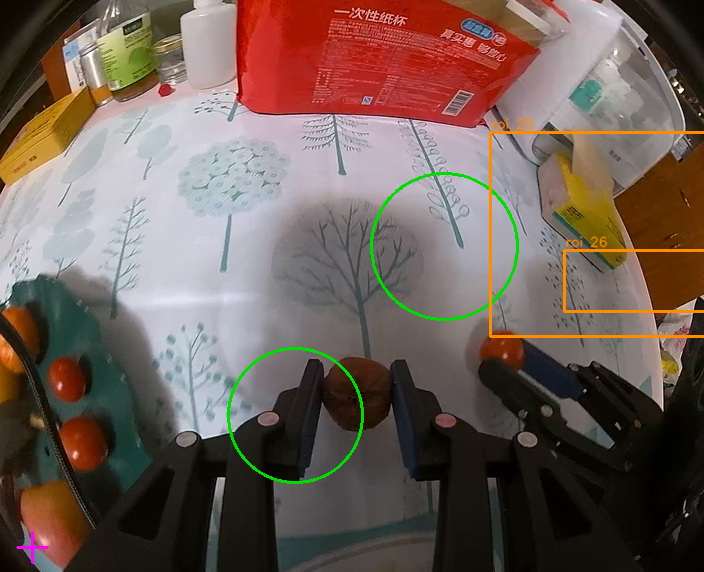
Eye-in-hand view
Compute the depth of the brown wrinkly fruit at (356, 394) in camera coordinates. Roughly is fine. The depth is 10 cm.
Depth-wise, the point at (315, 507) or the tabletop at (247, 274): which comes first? The point at (315, 507).
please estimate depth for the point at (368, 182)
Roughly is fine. It's about 20 cm away.
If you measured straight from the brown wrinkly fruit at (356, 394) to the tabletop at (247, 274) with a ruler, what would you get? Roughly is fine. They're about 10 cm apart.
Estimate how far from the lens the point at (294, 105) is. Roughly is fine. About 21 cm from the camera.
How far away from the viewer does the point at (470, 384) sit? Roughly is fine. I'd say 16 cm.
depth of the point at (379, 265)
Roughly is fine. 18 cm.
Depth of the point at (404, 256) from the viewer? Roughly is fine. It's 18 cm away.
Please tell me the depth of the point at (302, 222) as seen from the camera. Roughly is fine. Around 18 cm.
